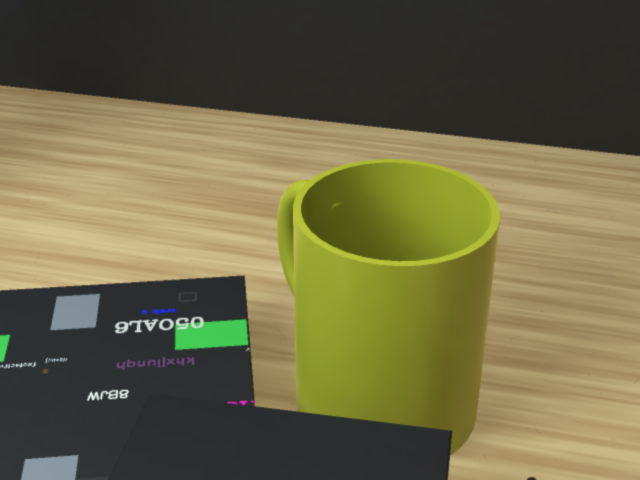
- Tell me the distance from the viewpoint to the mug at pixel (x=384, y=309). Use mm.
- Around 351mm.
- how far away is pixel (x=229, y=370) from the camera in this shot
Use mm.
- Around 405mm.
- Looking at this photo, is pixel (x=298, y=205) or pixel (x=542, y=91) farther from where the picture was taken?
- Pixel (x=542, y=91).
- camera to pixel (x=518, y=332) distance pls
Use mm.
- Around 471mm.
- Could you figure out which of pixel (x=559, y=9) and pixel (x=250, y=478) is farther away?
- Pixel (x=559, y=9).
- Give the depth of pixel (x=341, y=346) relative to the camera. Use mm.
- Around 367mm.
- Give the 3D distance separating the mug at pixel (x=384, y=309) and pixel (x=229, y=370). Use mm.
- Around 86mm.
